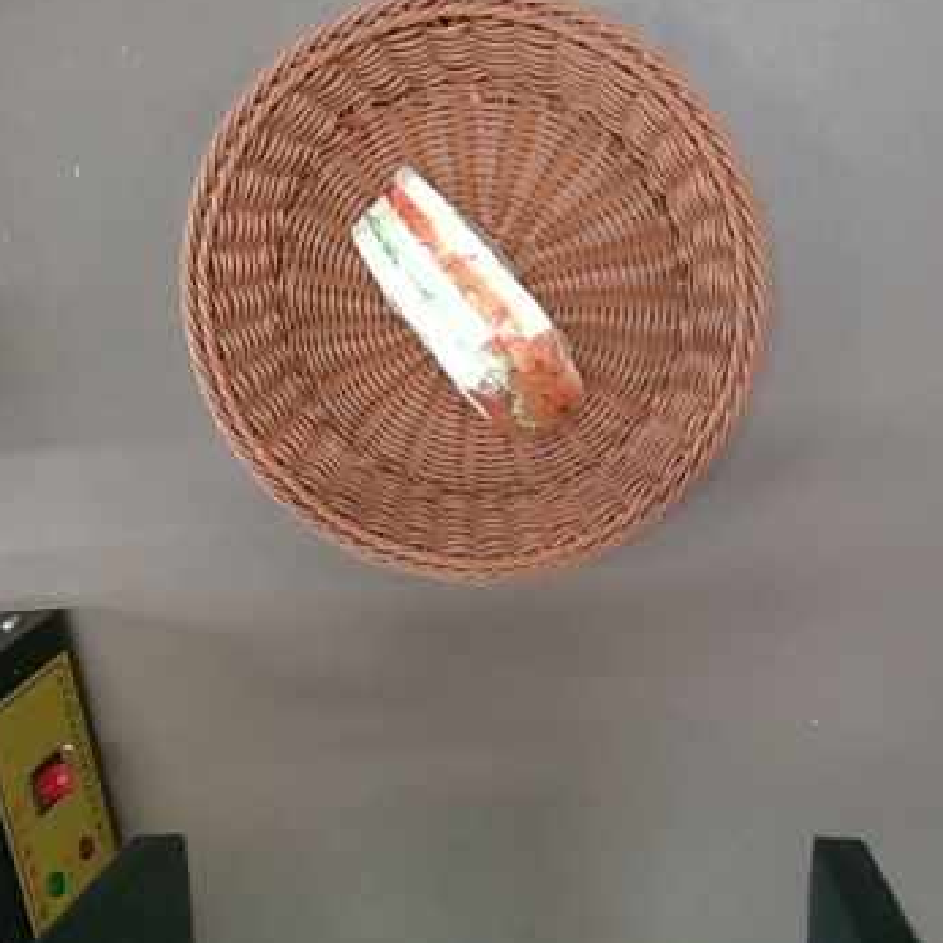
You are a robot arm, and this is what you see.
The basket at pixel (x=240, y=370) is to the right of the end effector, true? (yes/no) no
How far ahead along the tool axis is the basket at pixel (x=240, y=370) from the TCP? 403mm
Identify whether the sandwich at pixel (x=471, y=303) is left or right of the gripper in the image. left
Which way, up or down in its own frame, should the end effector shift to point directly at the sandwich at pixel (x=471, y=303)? up
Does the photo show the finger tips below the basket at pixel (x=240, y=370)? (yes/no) yes
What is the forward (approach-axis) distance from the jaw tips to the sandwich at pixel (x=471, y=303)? 332mm
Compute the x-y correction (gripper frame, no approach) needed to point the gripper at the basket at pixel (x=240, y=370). left by 166mm; up by 63mm
